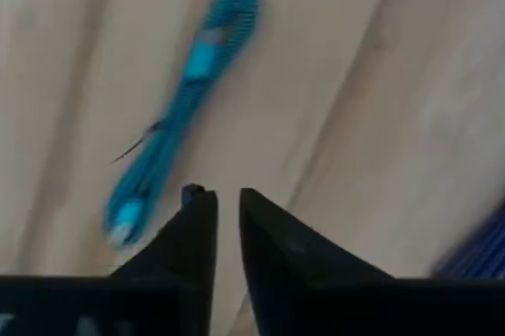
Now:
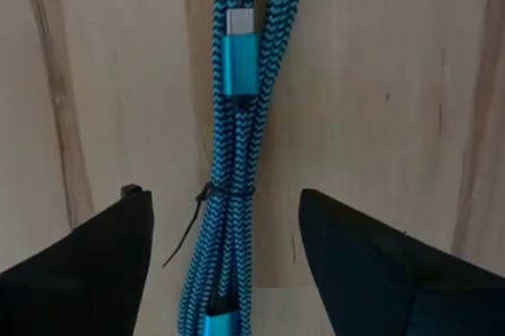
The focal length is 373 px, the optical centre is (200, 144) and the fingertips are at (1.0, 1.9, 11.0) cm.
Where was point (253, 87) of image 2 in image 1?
[207, 73]
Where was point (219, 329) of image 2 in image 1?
[132, 209]
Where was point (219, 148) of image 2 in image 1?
[171, 101]
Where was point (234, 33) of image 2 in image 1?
[205, 41]
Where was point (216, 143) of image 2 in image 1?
[170, 98]
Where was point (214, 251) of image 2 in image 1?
[145, 166]
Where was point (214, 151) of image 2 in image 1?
[167, 102]
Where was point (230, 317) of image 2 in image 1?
[142, 202]
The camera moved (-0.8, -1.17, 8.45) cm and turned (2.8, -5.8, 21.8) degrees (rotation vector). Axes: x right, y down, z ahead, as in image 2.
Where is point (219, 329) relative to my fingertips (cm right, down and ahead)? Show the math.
Same point in image 1: (132, 209)
Lens distortion: small
Without the rotation = (132, 209) rotated by (-2.8, 5.8, -21.8) degrees = (201, 240)
Shift in y = 240 - 329 = -89 px
Pixels from centre = 240 - 144 = 96 px
Depth = (focal length * move down - pixels from centre * move ahead) / shift = (373 * (-1.17) - 96 * 8.45) / (-89) = (-436.41 - 811.2) / (-89) = -1247.61 / (-89) = 14.0 cm
Right of the camera = (x - centre x) * depth / focal length = (219 - 200) * 14.0 / 373 = 0.7 cm
Down from the camera = (y - centre y) * depth / focal length = (329 - 144) * 14.0 / 373 = 6.9 cm
From the fingertips = (right, down, depth) - fingertips = (0.7, 6.9, 14.0) - (1.0, 1.9, 11.0) = (-0.3, 5.0, 3.0) cm
Between the fingers? no
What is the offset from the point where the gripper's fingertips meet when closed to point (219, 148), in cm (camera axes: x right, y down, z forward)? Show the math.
Same point in image 1: (171, 101)
Lens distortion: small
Without the rotation = (171, 101) rotated by (-2.8, 5.8, -21.8) degrees = (198, 126)
Shift in y = 126 - 148 = -22 px
Pixels from centre = 126 - 144 = -18 px
Depth = (focal length * move down - pixels from centre * move ahead) / shift = (373 * (-1.17) - (-18) * 8.45) / (-22) = (-436.41 - (-152.1)) / (-22) = -284.31 / (-22) = 12.9 cm
Right of the camera = (x - centre x) * depth / focal length = (219 - 200) * 12.9 / 373 = 0.7 cm
Down from the camera = (y - centre y) * depth / focal length = (148 - 144) * 12.9 / 373 = 0.1 cm
From the fingertips = (right, down, depth) - fingertips = (0.7, 0.1, 12.9) - (1.0, 1.9, 11.0) = (-0.3, -1.8, 1.9) cm
Between the fingers? no
